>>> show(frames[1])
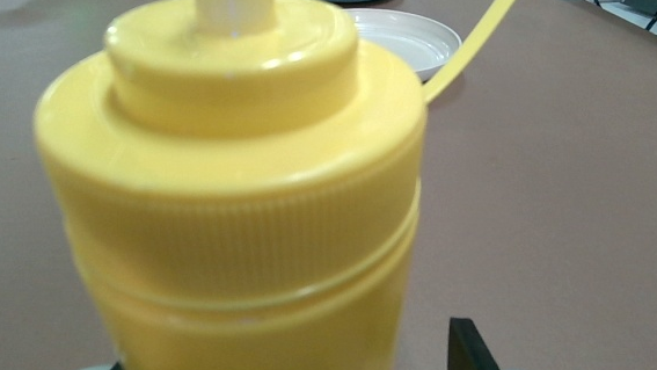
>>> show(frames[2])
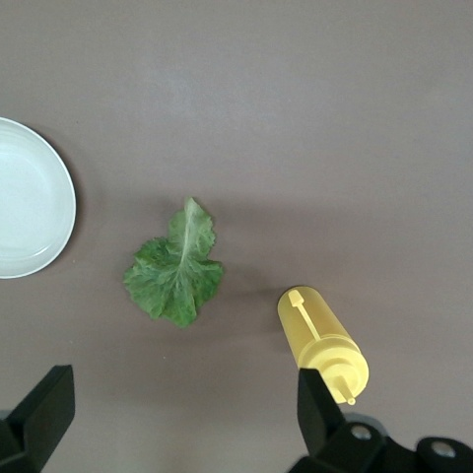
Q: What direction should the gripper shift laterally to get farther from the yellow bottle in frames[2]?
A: left
